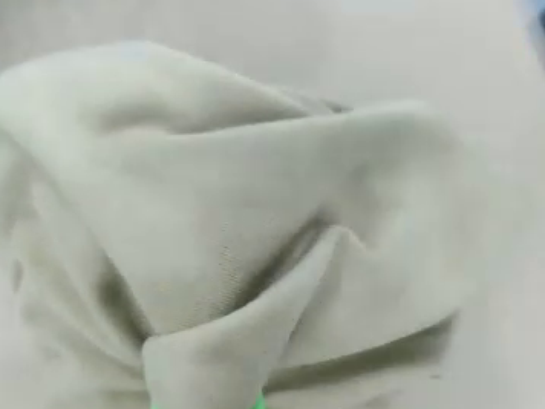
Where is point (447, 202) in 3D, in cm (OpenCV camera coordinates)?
(4.7, -0.1, 14.5)

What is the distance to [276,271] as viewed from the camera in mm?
117

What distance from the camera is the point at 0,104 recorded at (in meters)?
0.120

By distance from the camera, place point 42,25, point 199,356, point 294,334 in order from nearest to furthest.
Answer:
1. point 199,356
2. point 294,334
3. point 42,25

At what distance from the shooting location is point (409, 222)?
0.452ft

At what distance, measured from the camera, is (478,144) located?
32.3cm

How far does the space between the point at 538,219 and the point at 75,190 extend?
29.9cm

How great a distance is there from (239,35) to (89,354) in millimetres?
223

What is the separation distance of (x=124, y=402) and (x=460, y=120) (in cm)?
26.0

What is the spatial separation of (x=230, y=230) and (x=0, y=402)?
263mm

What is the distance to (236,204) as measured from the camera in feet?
0.364

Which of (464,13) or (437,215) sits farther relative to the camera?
(464,13)

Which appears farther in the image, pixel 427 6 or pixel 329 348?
pixel 427 6

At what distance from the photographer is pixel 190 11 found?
31.3 cm

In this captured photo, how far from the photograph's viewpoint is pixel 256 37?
31.6 centimetres

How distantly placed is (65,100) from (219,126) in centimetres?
3.5

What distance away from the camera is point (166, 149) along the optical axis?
110 mm

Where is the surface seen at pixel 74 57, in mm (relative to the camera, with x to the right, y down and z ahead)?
(-47, -35, 122)

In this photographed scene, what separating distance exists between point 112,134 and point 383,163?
62 millimetres

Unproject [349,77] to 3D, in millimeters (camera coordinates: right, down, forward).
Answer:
(44, -75, 319)

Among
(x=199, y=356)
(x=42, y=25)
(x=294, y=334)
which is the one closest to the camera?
(x=199, y=356)

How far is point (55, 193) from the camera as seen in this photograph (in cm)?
12.3
